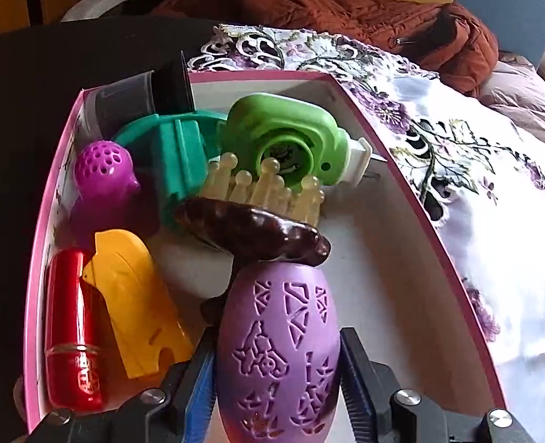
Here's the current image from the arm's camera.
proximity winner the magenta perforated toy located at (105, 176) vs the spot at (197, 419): the spot at (197, 419)
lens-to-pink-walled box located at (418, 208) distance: 16 centimeters
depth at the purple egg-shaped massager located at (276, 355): 9 centimeters
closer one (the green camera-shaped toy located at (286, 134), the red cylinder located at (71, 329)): the red cylinder
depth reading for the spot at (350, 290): 16 centimeters
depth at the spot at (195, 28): 33 centimeters
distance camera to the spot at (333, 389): 9 centimeters
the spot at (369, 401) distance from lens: 7 centimeters
